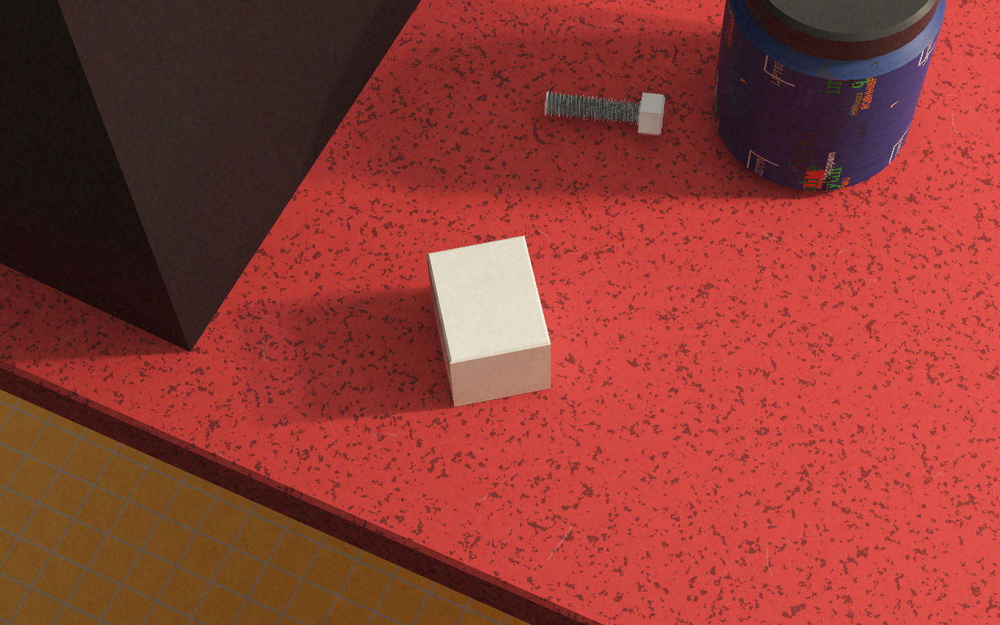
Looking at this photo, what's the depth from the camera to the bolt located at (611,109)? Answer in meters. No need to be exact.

0.72 metres

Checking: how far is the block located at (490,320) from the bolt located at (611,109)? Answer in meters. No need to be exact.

0.12 metres

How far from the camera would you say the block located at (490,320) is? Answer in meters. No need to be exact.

0.65 metres

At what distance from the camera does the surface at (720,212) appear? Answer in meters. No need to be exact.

0.71 metres

